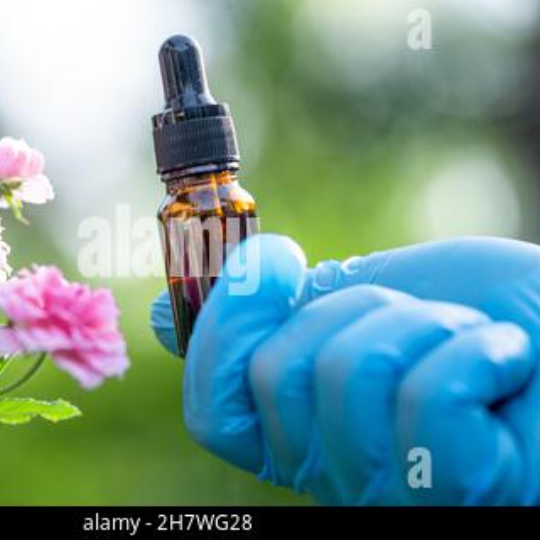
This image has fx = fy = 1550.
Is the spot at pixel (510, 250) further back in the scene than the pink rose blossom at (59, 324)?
yes
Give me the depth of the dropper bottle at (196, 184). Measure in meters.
0.426 m
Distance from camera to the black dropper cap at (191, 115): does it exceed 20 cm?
yes
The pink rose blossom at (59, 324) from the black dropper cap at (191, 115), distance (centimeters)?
8.4 cm
